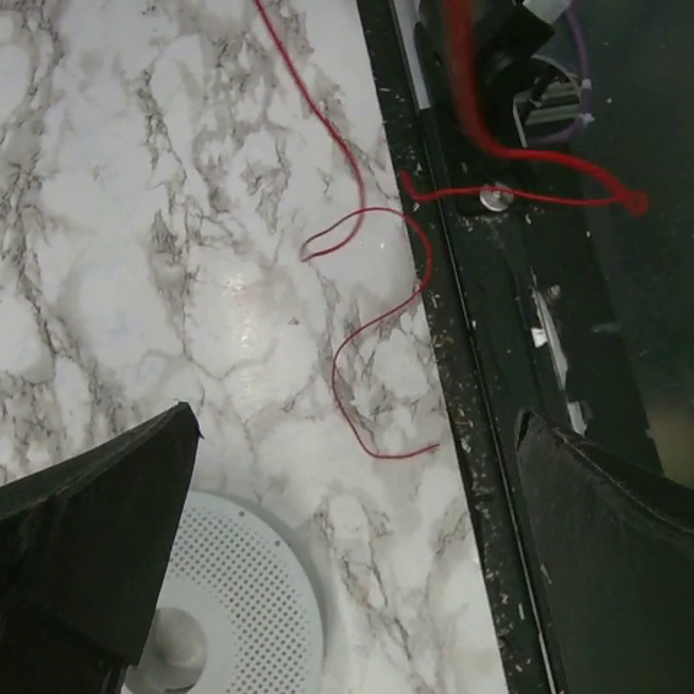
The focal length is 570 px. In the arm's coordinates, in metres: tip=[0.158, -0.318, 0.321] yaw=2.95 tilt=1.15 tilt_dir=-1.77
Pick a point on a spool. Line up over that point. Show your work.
Spool: pixel (237, 622)
Going straight down, the gripper lands at: (361, 485)
Offset right in the image ≈ -0.077 m
Offset up in the image ≈ -0.087 m
Image right, in the arm's axes = (cos(yaw), sin(yaw)) = (cos(2.95), sin(2.95)) = (-0.982, 0.190)
Image up, in the arm's axes = (-sin(yaw), cos(yaw)) = (-0.190, -0.982)
Move = offset right · image right + offset up · image up = -0.077 · (-0.982, 0.190) + (-0.087) · (-0.190, -0.982) = (0.092, 0.071) m
New position = tip + move = (0.158, -0.318) + (0.092, 0.071) = (0.250, -0.247) m
Length of the move = √(0.092² + 0.071²) = 0.116 m
Lined up to begin with (within 0.02 m)? 0.116 ≥ 0.02, so no
